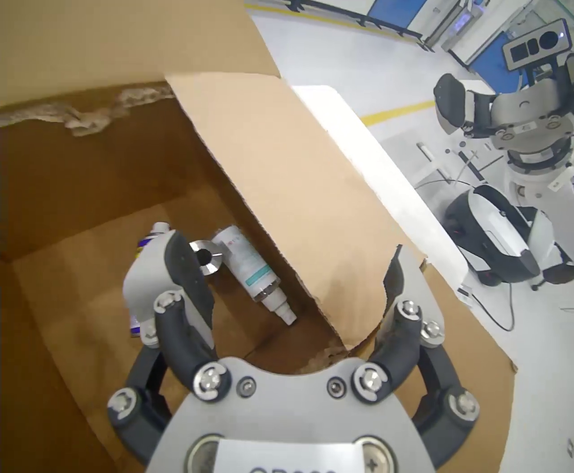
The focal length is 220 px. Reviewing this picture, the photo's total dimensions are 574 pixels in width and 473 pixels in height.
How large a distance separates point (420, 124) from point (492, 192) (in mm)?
1262

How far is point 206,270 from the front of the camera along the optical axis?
0.217m

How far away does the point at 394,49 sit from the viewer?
3.108 metres

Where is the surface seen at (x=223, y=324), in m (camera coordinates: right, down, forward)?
(-0.082, 0.103, 0.247)

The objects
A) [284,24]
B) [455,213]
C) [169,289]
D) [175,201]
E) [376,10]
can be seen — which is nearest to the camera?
[169,289]

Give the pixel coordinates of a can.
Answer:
(145, 243)

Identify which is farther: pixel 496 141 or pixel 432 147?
pixel 432 147

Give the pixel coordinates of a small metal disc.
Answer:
(205,260)

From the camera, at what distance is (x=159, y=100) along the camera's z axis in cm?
16.1

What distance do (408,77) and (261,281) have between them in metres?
3.781

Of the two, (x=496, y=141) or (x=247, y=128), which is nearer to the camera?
(x=247, y=128)

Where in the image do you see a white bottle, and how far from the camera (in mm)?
(253, 277), 243 mm

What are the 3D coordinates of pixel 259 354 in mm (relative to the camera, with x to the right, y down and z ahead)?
(-37, 131, 236)

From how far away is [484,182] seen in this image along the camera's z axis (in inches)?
86.07

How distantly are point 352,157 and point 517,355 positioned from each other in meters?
1.945

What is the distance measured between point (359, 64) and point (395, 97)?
549mm

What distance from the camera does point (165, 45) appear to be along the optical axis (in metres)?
0.156

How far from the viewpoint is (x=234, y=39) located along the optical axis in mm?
191

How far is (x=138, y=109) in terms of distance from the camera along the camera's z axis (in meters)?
0.156

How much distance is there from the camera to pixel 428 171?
1.428 meters
